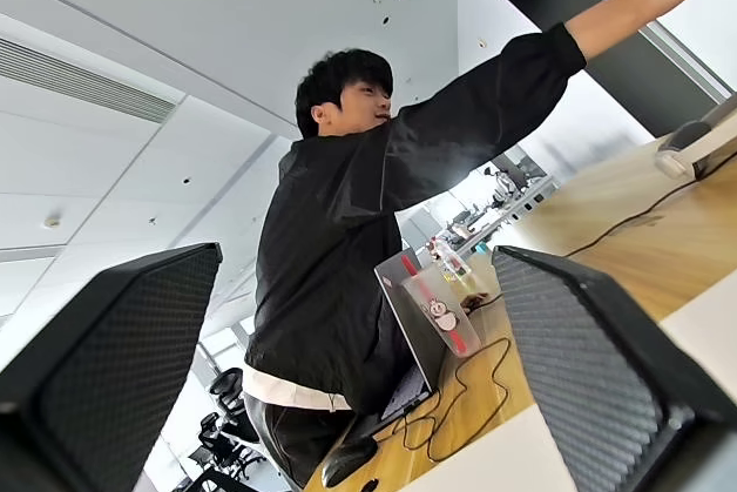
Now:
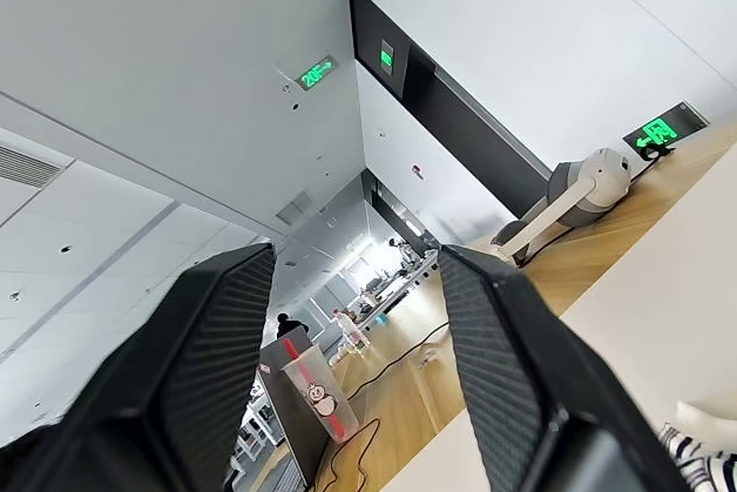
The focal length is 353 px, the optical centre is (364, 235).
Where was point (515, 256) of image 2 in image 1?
[696, 165]
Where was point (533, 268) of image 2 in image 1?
[721, 178]
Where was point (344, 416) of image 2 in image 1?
[465, 333]
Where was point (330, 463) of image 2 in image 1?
[454, 374]
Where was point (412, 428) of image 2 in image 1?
hidden
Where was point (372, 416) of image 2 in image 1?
[497, 335]
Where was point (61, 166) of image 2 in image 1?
[176, 102]
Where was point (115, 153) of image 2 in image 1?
[219, 85]
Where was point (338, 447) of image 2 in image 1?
[460, 361]
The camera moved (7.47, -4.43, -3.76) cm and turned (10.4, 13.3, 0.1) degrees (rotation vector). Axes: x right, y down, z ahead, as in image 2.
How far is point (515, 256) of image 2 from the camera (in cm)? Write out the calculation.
In image 1: (696, 165)
Lens distortion: small
Without the rotation = (696, 165) rotated by (-10.4, -13.3, -0.1) degrees = (563, 236)
Shift in x = 563 − 515 = 48 px
Pixels from centre = 563 − 364 = 199 px
Depth = (focal length × move right − pixels from centre × move ahead) / shift = (353 × 7.47 − 199 × (-3.76)) / 48 = (2636.91 − (-748.24)) / 48 = 3385.15 / 48 = 70.5 cm
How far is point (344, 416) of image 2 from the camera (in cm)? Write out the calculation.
In image 1: (465, 333)
Lens distortion: small
Without the rotation = (465, 333) rotated by (-10.4, -13.3, -0.1) degrees = (384, 401)
Shift in x = 384 − 344 = 40 px
Pixels from centre = 384 − 364 = 20 px
Depth = (focal length × move right − pixels from centre × move ahead) / shift = (353 × 7.47 − 20 × (-3.76)) / 40 = (2636.91 − (-75.2)) / 40 = 2712.11 / 40 = 67.8 cm
